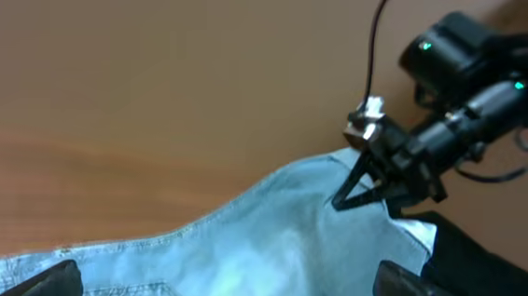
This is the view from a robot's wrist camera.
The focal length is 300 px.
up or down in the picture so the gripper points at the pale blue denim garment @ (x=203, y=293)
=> down
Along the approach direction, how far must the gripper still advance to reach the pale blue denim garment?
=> approx. 0.182 m
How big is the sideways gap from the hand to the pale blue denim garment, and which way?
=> left by 0.031 m
